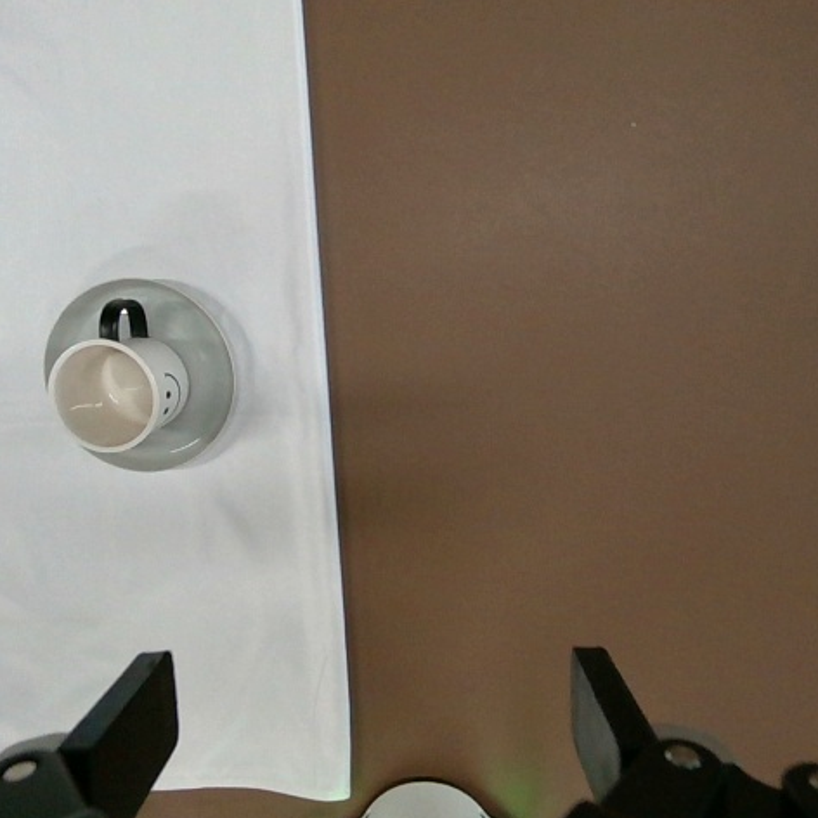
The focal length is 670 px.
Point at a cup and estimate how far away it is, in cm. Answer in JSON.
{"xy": [115, 389], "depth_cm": 61.1}
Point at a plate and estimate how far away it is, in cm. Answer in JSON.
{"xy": [181, 323], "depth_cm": 62.7}
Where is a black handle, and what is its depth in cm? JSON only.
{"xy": [120, 305], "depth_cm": 58.7}
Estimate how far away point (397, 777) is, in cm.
70.3
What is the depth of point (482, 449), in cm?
63.7
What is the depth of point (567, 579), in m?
0.654
